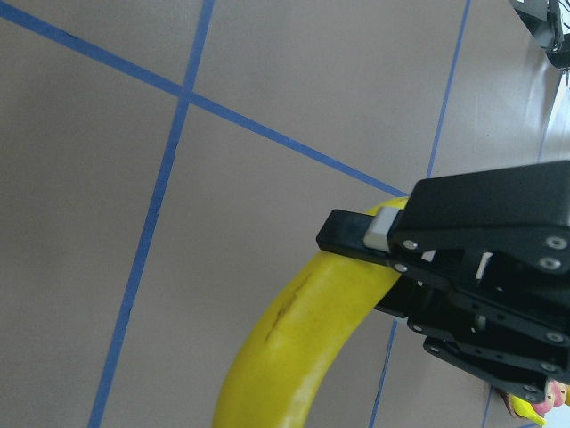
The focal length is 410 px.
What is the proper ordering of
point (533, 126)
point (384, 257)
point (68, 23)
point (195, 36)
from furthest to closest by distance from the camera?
point (533, 126), point (195, 36), point (68, 23), point (384, 257)

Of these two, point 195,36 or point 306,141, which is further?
point 306,141

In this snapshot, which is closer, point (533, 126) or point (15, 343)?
point (15, 343)

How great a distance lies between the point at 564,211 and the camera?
127 mm

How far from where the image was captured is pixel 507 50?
0.730 metres

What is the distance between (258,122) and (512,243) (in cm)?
30.7

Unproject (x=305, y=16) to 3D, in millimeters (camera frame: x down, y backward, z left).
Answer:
(-208, -432, -21)

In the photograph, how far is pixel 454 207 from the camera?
6.00 inches

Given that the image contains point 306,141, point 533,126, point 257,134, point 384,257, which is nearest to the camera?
point 384,257

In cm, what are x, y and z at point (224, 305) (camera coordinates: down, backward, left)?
(8.8, -40.7, 5.9)

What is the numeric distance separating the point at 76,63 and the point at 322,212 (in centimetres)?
28.7

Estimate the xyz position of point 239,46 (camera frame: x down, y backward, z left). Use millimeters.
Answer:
(-158, -386, 43)

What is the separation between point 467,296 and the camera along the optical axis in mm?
163

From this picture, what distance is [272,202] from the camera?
0.432m

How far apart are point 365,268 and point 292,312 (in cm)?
4.0

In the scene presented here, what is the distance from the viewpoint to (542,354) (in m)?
0.174

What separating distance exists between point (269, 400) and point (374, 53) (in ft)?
1.469

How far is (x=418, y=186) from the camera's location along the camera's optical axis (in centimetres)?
17.1

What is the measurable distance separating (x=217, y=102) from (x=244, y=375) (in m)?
0.267

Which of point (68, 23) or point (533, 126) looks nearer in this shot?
point (68, 23)

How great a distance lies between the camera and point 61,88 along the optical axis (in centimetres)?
29.7

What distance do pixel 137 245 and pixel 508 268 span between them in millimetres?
279

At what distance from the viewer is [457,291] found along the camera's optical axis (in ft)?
0.536
